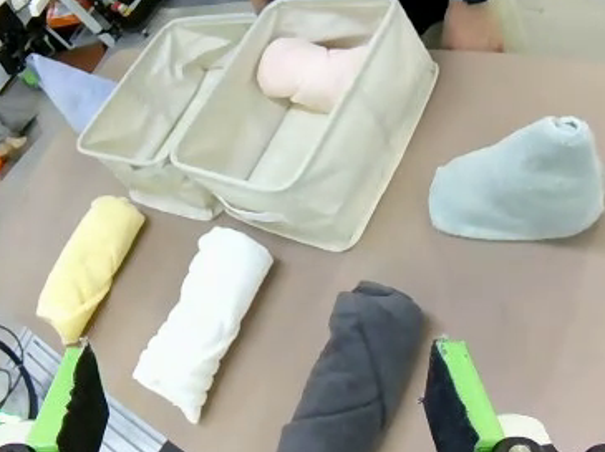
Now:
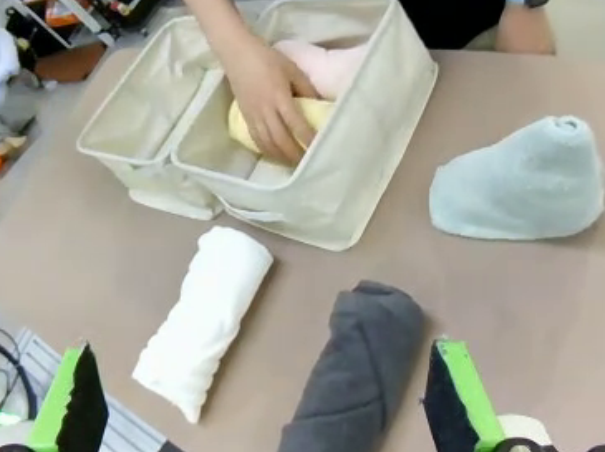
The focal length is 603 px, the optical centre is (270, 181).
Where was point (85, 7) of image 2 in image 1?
[86, 8]
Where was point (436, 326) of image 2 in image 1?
[435, 327]
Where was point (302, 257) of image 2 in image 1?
[302, 258]
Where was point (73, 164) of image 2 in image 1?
[74, 165]
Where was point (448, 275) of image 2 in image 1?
[448, 276]
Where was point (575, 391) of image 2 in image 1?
[575, 392]
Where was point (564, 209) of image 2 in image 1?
[563, 210]
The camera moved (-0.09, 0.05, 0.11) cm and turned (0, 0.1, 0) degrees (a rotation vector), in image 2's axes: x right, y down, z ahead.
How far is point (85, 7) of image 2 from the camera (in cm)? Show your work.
In image 1: (86, 8)
Lens distortion: too large to triangulate
Estimated depth ≈ 332.3 cm
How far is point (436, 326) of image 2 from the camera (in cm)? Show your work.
In image 1: (435, 327)
Lens distortion: too large to triangulate
Estimated depth ≈ 57.5 cm
